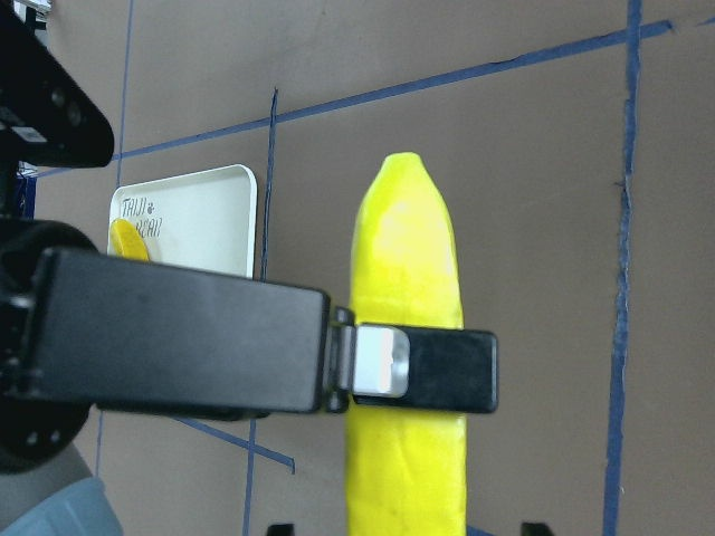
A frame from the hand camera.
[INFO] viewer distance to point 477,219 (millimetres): 445
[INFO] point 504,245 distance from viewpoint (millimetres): 427
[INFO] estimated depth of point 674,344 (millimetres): 345
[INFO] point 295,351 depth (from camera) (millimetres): 114
